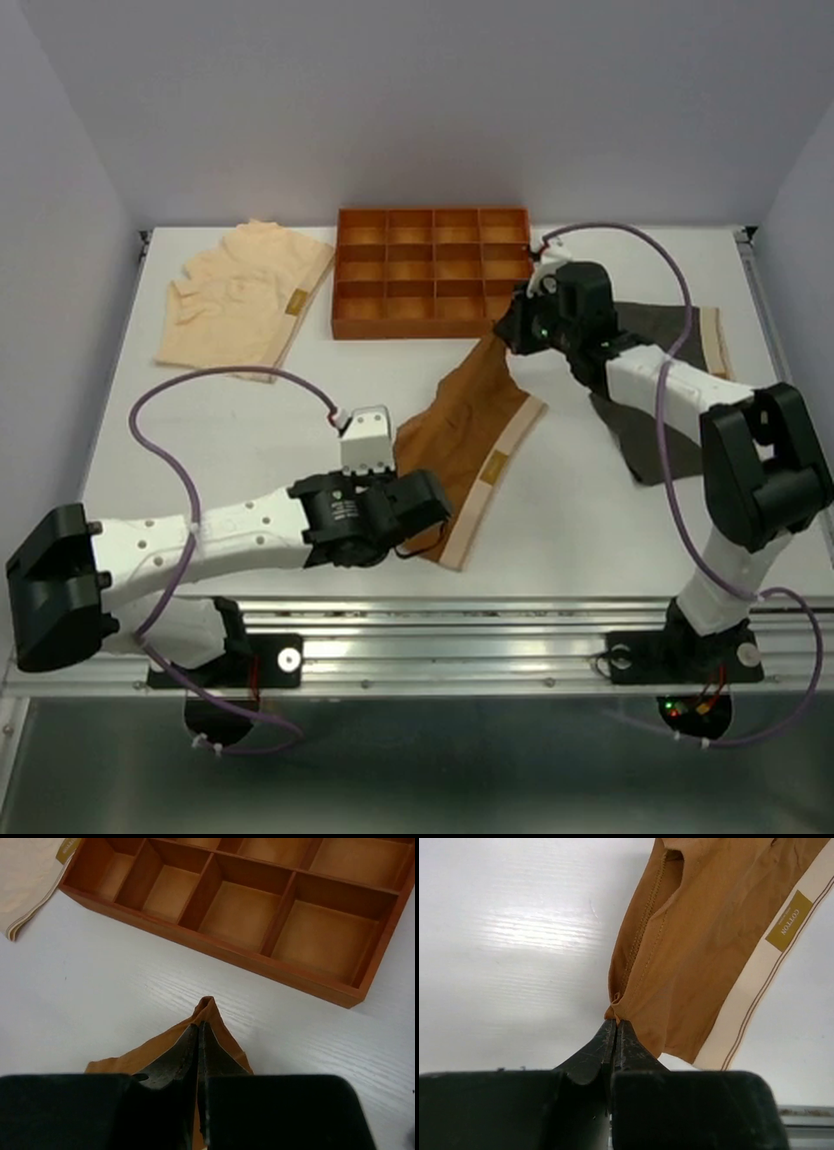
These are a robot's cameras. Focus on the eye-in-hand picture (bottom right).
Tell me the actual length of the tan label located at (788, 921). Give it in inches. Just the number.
2.2
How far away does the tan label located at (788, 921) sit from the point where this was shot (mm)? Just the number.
246
